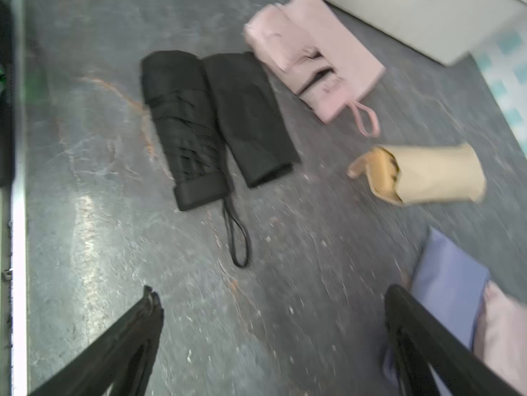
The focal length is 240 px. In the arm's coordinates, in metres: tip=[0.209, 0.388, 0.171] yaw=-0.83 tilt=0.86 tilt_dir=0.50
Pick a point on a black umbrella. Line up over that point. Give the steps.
Black umbrella: pixel (185, 124)
Where the gripper would land: (226, 288)
Gap right in the picture ≈ -0.057 m
Gap up in the picture ≈ 0.143 m
Picture right, in the arm's axes = (cos(yaw), sin(yaw)) = (cos(-0.83), sin(-0.83)) = (0.675, -0.738)
Picture up, in the arm's axes = (-sin(yaw), cos(yaw)) = (0.738, 0.675)
Move = gap right × picture right + gap up × picture up = -0.057 × (0.675, -0.738) + 0.143 × (0.738, 0.675) = (0.067, 0.139) m
Goal = tip + move = (0.209, 0.388) + (0.067, 0.139) = (0.276, 0.527) m
Distance to move = √(0.067² + 0.139²) = 0.154 m
Lined up already (within 0.02 m)? 0.154 ≥ 0.02, so no
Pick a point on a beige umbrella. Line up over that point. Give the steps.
Beige umbrella: pixel (428, 175)
Where the gripper would land: (226, 288)
Gap right in the picture ≈ 0.238 m
Gap up in the picture ≈ 0.122 m
Picture right, in the arm's axes = (cos(yaw), sin(yaw)) = (cos(-0.83), sin(-0.83)) = (0.675, -0.738)
Picture up, in the arm's axes = (-sin(yaw), cos(yaw)) = (0.738, 0.675)
Move = gap right × picture right + gap up × picture up = 0.238 × (0.675, -0.738) + 0.122 × (0.738, 0.675) = (0.251, -0.093) m
Goal = tip + move = (0.209, 0.388) + (0.251, -0.093) = (0.460, 0.295) m
Distance to move = √(0.251² + (-0.093)²) = 0.268 m
Lined up already (within 0.02 m)? 0.268 ≥ 0.02, so no
